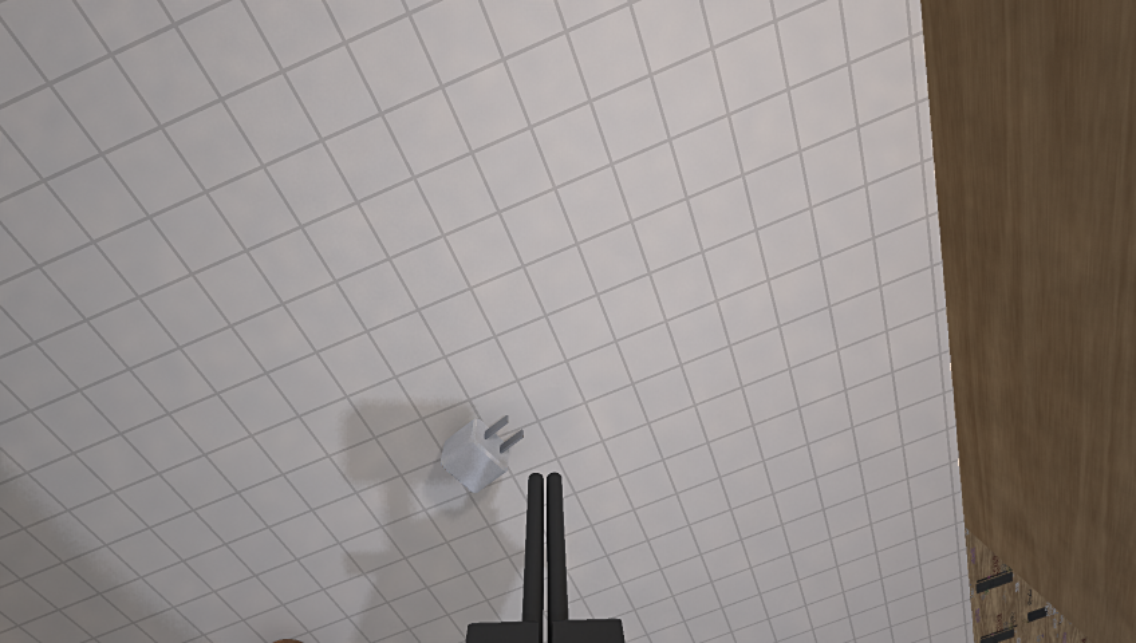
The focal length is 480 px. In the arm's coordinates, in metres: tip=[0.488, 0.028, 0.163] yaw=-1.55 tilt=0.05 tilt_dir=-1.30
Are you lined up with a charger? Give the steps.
Charger: at (477, 453)
Spot straight below the gripper: (535, 342)
Error right in the image ≈ -0.032 m
Error up in the image ≈ -0.052 m
Image right, in the arm's axes = (cos(yaw), sin(yaw)) = (cos(-1.55), sin(-1.55)) = (0.021, -1.000)
Image up, in the arm's axes = (-sin(yaw), cos(yaw)) = (1.000, 0.021)
Move = error right × image right + error up × image up = -0.032 × (0.021, -1.000) + (-0.052) × (1.000, 0.021) = (-0.053, 0.031) m
Target = tip + move = (0.488, 0.028) + (-0.053, 0.031) = (0.435, 0.059) m
Length of the move = √((-0.053)² + 0.031²) = 0.061 m
Lined up (within 0.02 m)? 0.061 ≥ 0.02, so no
